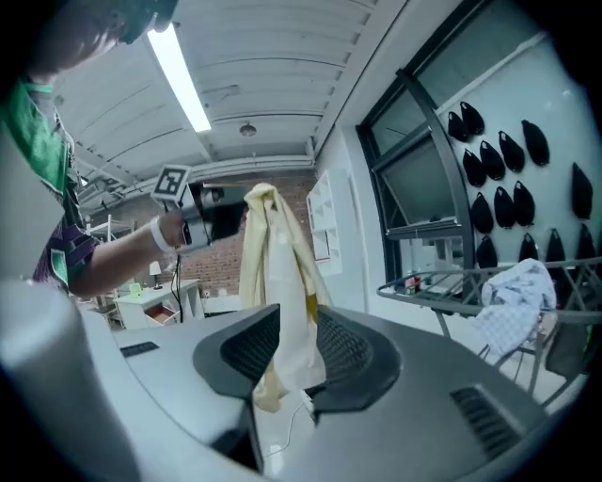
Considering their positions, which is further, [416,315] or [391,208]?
[391,208]

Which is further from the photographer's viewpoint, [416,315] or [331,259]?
[331,259]

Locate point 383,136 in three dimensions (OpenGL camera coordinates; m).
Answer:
(1.080, 1.262, -1.426)

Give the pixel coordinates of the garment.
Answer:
[272, 253]

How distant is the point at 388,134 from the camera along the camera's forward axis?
132.8cm

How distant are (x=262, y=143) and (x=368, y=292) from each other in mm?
2757

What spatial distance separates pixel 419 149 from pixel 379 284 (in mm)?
1504

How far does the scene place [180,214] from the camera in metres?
0.195

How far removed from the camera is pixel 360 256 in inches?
59.07

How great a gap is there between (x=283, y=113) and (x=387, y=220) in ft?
6.434

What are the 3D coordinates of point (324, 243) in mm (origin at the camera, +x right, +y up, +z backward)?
(461, -140, -2424)

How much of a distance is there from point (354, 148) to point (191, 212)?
77.12 inches

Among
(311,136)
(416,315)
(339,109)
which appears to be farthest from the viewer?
(311,136)

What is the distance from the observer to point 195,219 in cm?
20.9

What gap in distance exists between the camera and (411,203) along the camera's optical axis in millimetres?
1345

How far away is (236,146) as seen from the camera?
6.852 feet

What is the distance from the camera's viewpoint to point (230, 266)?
229.8 cm

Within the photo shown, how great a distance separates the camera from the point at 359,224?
5.041 ft
